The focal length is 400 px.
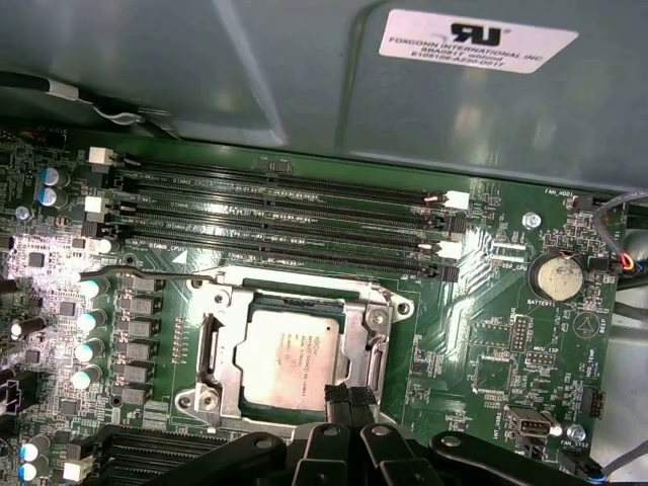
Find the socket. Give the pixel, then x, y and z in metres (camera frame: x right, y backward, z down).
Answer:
[207, 349], at (-0.052, -0.178, 0.045)

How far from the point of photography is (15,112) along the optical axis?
16.3 cm

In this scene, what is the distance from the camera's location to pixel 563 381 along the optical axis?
0.184 m

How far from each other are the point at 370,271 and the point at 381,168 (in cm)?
4.6

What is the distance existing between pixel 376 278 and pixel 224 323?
7.1 centimetres

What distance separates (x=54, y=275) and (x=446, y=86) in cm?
18.4

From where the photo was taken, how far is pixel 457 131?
12.2cm

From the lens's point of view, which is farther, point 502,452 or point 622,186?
point 622,186

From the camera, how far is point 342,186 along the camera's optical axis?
7.00 inches

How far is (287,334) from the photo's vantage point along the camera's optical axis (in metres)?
0.175

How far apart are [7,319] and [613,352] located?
292 millimetres

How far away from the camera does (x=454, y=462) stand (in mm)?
100

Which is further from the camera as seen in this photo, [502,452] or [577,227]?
[577,227]

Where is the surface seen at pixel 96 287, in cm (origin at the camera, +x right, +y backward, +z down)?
(-9.9, -17.4, 1.7)

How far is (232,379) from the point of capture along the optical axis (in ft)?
0.578

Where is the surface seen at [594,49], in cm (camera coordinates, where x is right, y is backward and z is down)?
(4.5, -6.6, -3.3)

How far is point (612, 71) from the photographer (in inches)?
2.87
